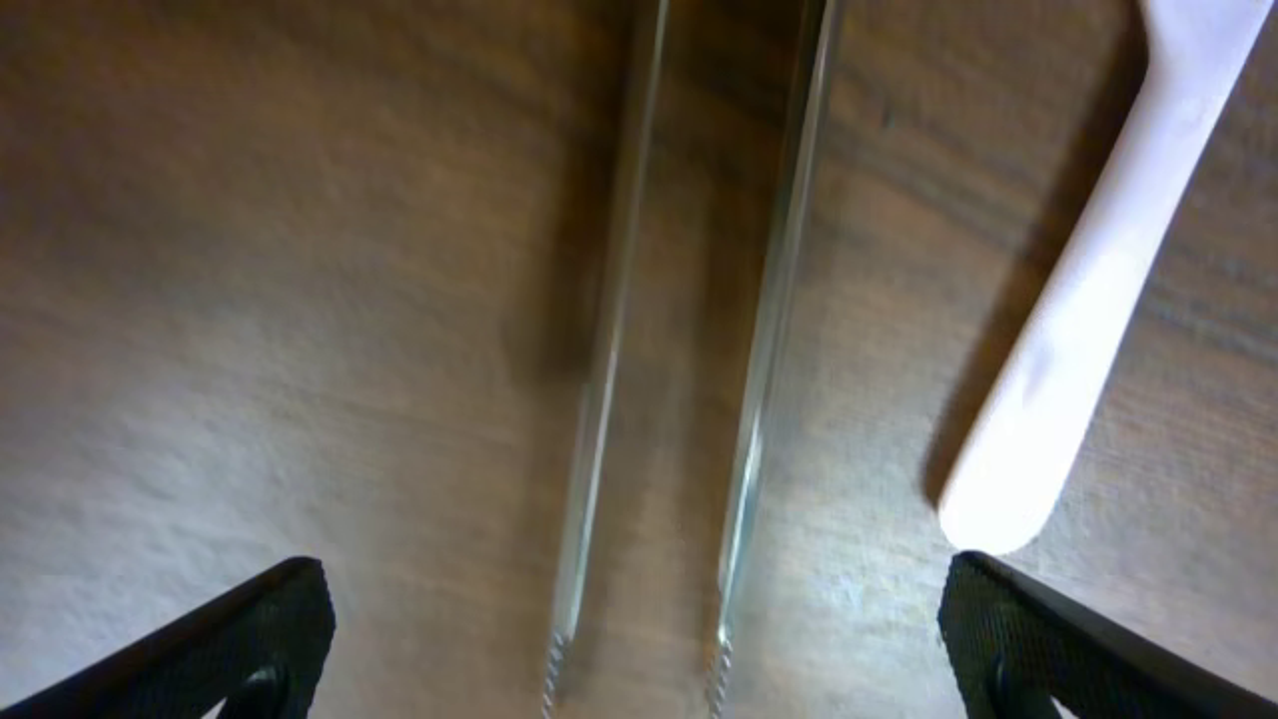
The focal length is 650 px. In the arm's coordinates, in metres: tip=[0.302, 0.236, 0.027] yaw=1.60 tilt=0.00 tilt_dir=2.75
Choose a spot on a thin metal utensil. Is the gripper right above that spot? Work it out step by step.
Thin metal utensil: at (606, 322)
Where the gripper would land: (636, 446)
Offset right in the image ≈ -0.005 m
Offset up in the image ≈ 0.027 m
Image right, in the arm's axes = (cos(yaw), sin(yaw)) = (cos(1.60), sin(1.60)) = (-0.029, 1.000)
Image up, in the arm's axes = (-sin(yaw), cos(yaw)) = (-1.000, -0.029)
Move = offset right × image right + offset up × image up = -0.005 × (-0.029, 1.000) + 0.027 × (-1.000, -0.029) = (-0.027, -0.006) m
Target = tip + move = (0.302, 0.236) + (-0.027, -0.006) = (0.275, 0.230) m
Length of the move = √((-0.027)² + (-0.006)²) = 0.028 m
Lined up (within 0.02 m)? 0.028 ≥ 0.02, so no
